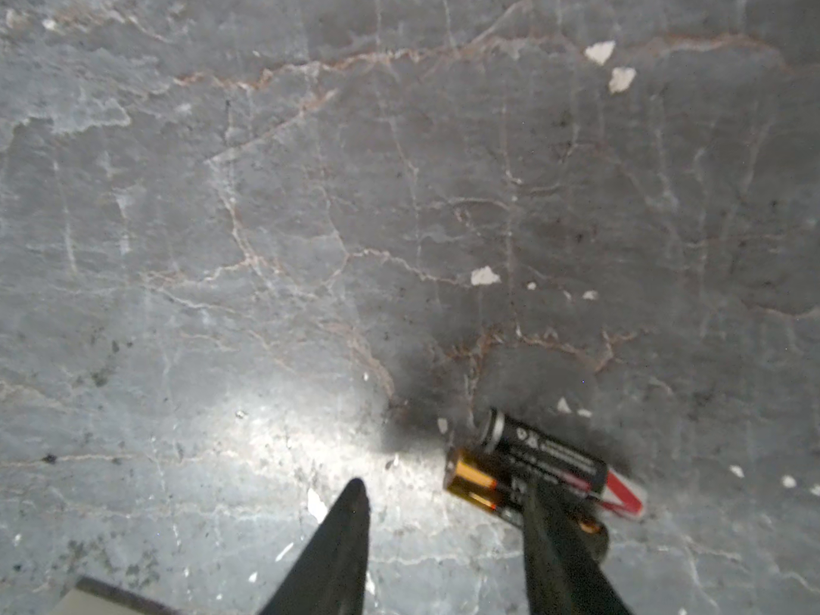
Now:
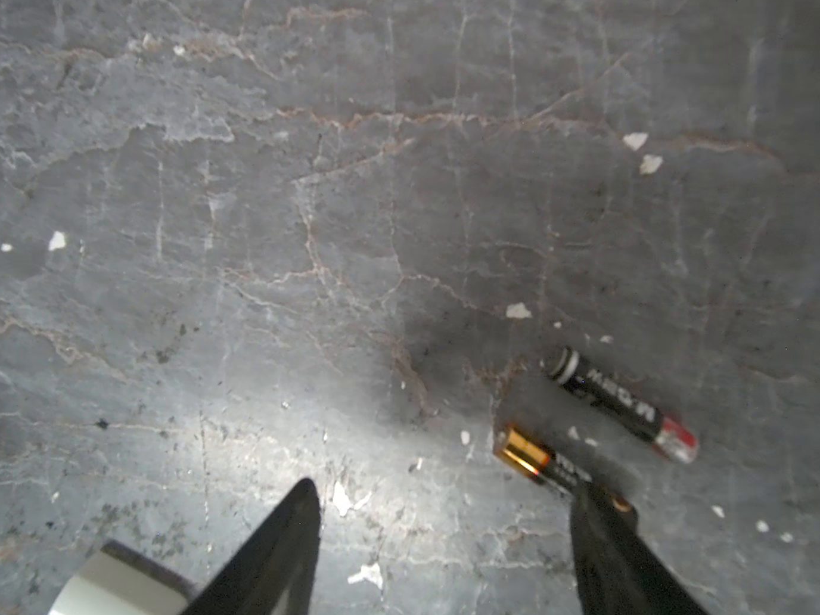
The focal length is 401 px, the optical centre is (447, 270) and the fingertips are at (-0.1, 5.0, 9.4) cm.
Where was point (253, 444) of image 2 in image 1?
[213, 460]
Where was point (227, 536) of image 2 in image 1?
[203, 559]
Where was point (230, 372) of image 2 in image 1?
[174, 387]
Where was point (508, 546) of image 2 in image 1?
[505, 535]
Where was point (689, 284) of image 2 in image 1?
[681, 218]
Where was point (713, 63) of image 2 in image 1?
out of view
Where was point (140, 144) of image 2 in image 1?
[28, 143]
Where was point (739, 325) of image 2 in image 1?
[744, 258]
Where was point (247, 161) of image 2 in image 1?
[151, 146]
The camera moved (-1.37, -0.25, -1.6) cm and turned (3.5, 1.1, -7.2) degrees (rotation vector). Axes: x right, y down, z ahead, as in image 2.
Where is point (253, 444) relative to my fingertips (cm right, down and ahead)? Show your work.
Match in image 1: (213, 460)
Lens distortion: small
Corrected for the turn = (213, 460) rotated by (-3.5, -1.1, 7.2) degrees = (171, 460)
Shift in x = 171 − 253 = -82 px
Pixels from centre = 171 − 447 = -276 px
Depth = (focal length × move right − pixels from centre × move ahead) ÷ shift = (401 × (-1.37) − (-276) × (-1.6)) ÷ (-82) = (-549.37 − 441.6) ÷ (-82) = -990.97 ÷ (-82) = 12.1 cm
Right of the camera ≈ -5.8 cm
Down from the camera ≈ 4.9 cm
Offset = (right, down, depth) − fingertips = (-5.8, 4.9, 12.1) − (-0.1, 5.0, 9.4) = (-5.7, -0.1, 2.7) cm
Between the fingers? no
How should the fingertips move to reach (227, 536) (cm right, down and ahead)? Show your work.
Match in image 1: (203, 559)
Lens distortion: small
Corrected for the turn = (203, 559) rotated by (-3.5, -1.1, 7.2) degrees = (143, 566)
Shift in x = 143 − 227 = -84 px
Pixels from centre = 143 − 447 = -304 px
Depth = (focal length × move right − pixels from centre × move ahead) ÷ shift = (401 × (-1.37) − (-304) × (-1.6)) ÷ (-84) = (-549.37 − 486.4) ÷ (-84) = -1035.77 ÷ (-84) = 12.3 cm
Right of the camera ≈ -6.7 cm
Down from the camera ≈ 7.6 cm
Offset = (right, down, depth) − fingertips = (-6.7, 7.6, 12.3) − (-0.1, 5.0, 9.4) = (-6.6, 2.6, 2.9) cm
Between the fingers? no
